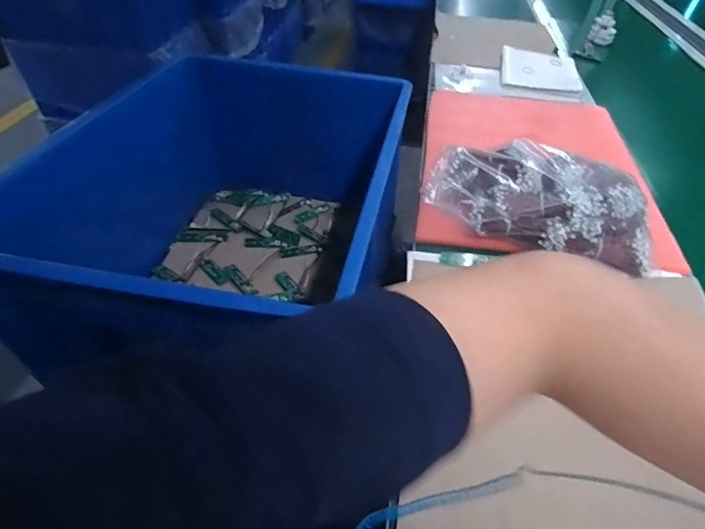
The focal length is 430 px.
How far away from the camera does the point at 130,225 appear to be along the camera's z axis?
73.7 cm

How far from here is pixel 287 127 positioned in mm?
769

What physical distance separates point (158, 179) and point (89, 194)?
92 millimetres

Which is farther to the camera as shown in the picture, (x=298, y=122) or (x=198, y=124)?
(x=298, y=122)

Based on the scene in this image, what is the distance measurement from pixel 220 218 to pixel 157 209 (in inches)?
5.19

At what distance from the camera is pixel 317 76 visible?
71.5cm

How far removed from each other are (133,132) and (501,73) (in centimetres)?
88.3

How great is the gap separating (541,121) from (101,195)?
823 millimetres

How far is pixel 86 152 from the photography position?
1.969 feet

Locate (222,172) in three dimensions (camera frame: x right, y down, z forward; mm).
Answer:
(-221, -159, 772)

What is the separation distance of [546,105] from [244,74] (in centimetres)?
66.6

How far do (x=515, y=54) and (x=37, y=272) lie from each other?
120.3cm

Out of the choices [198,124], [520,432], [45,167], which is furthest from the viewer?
[198,124]

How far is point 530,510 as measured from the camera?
1.147 feet

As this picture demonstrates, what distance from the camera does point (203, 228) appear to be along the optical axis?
2.753 ft

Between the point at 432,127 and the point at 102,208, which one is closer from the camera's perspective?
the point at 102,208

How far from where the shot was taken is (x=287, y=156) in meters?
0.83

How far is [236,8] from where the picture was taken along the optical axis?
206.4 cm

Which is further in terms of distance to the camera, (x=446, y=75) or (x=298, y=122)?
(x=446, y=75)

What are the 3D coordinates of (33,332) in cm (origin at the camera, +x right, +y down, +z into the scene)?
(-28.2, 6.0, 41.4)

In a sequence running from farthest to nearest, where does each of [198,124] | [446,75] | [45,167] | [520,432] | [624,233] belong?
[446,75], [198,124], [45,167], [624,233], [520,432]

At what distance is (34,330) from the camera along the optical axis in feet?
1.36

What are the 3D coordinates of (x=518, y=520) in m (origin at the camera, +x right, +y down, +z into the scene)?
(0.139, 0.213, 0.350)
